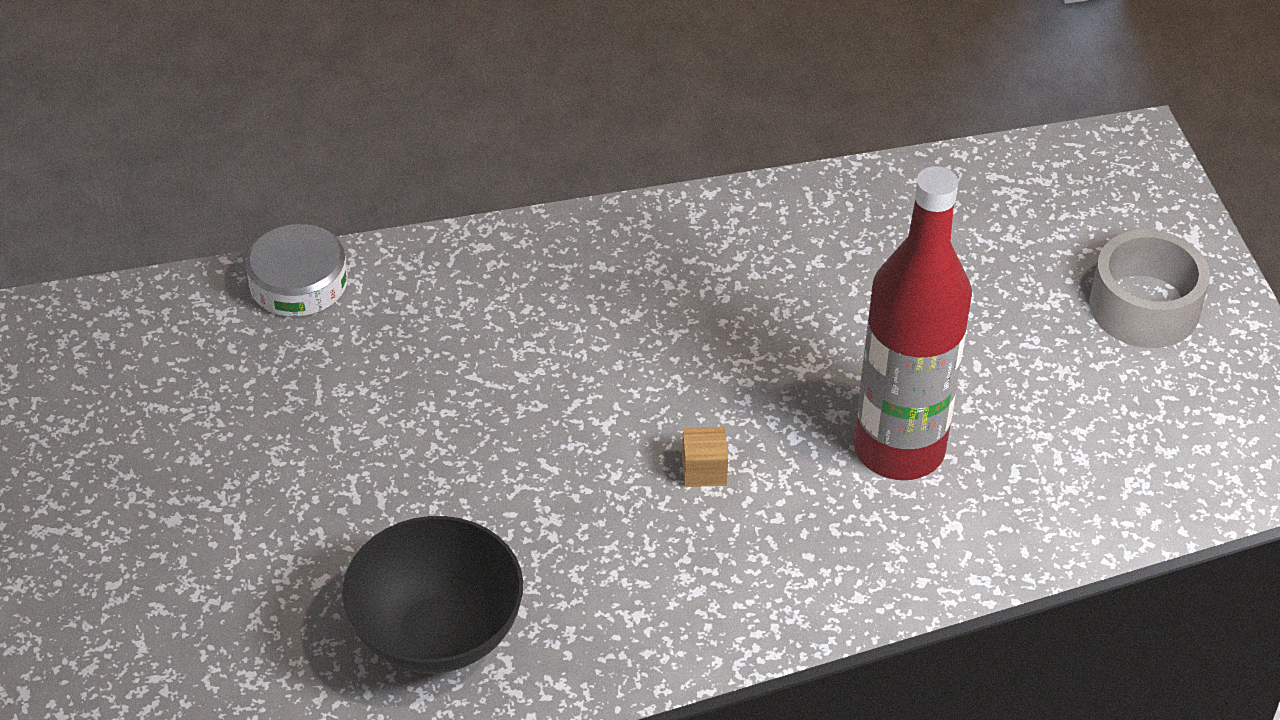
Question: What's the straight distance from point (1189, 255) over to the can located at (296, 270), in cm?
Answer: 76 centimeters.

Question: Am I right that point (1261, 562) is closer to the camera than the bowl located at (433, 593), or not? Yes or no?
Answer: Yes.

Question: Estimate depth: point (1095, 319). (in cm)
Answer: 204 centimeters.

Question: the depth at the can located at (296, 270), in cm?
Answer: 203 centimeters.

